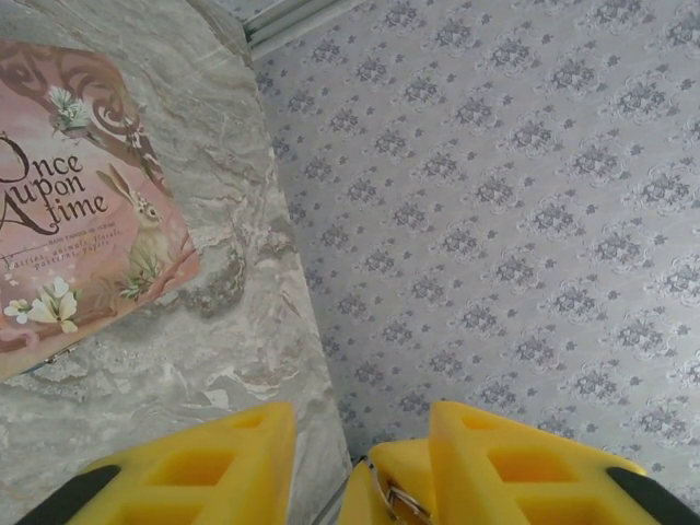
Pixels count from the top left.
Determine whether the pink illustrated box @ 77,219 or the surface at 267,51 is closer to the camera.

The pink illustrated box @ 77,219 is closer to the camera.

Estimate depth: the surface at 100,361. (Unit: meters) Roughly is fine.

0.35 meters, roughly.

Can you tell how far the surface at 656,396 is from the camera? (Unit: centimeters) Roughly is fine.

Looks like 55 centimeters.

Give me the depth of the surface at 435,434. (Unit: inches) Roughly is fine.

It's 3 inches away.

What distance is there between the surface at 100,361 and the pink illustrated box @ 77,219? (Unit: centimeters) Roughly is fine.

My estimate is 14 centimeters.

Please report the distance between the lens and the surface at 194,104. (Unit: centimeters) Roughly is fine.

The camera is 52 centimeters from the surface at 194,104.

